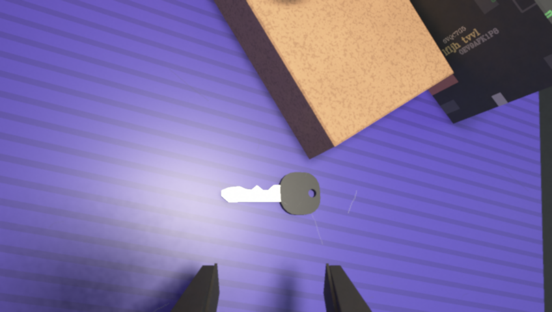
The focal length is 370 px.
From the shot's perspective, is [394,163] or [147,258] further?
[394,163]

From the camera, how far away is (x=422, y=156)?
0.20 m

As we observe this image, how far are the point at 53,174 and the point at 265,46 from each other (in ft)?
0.33

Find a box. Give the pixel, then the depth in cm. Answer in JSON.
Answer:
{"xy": [489, 51], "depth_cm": 17.0}

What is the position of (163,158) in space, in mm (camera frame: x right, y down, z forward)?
(-49, 1, 158)

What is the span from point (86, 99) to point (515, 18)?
184mm

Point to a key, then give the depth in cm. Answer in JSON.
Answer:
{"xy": [282, 193], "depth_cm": 16.8}

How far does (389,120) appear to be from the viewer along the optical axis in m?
0.20

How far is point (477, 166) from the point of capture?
211 mm

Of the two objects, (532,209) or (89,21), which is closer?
(89,21)

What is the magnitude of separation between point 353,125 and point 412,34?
61 millimetres

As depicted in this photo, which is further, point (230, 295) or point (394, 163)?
point (394, 163)

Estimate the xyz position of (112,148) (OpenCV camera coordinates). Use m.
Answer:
(-0.068, -0.003, 0.153)

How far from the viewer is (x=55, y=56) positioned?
15.3 centimetres

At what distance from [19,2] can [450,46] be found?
0.649 ft

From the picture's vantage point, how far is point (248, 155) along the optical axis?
0.558ft

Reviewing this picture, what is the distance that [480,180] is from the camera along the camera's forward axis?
0.21 meters

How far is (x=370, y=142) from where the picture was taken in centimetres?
19.2

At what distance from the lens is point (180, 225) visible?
154mm
